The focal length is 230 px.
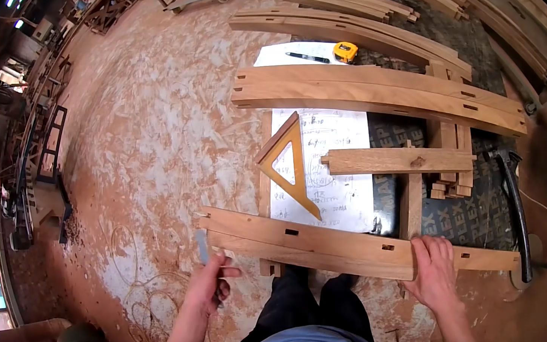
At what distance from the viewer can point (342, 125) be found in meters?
0.474

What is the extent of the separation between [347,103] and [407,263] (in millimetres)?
336

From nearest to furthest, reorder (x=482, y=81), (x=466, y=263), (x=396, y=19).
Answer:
(x=466, y=263) < (x=482, y=81) < (x=396, y=19)

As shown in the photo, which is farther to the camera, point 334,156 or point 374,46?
point 374,46

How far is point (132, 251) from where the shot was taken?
5.021 ft

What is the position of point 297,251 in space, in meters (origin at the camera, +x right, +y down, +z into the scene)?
(0.042, 0.146, 0.401)

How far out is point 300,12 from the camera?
61.9 centimetres

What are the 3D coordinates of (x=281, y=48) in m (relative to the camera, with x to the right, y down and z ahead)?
(0.015, -0.386, 0.659)

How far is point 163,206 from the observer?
150.2cm

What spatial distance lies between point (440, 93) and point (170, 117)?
1702 millimetres

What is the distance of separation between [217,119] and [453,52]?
137.6cm

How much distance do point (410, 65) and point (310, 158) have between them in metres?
0.449

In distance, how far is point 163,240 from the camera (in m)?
1.474

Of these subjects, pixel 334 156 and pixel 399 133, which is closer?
pixel 334 156

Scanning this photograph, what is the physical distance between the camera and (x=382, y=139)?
53.3 centimetres

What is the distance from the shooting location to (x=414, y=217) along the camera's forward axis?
0.406 metres

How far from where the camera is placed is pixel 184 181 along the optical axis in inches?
58.77

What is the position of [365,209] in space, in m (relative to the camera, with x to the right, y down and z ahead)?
(0.180, 0.074, 0.426)

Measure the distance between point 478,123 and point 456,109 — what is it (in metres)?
0.076

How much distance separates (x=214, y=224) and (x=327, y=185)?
0.240 meters

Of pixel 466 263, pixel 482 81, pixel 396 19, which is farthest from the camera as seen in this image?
pixel 396 19

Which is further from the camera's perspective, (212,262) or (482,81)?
(482,81)

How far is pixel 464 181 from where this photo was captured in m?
0.377
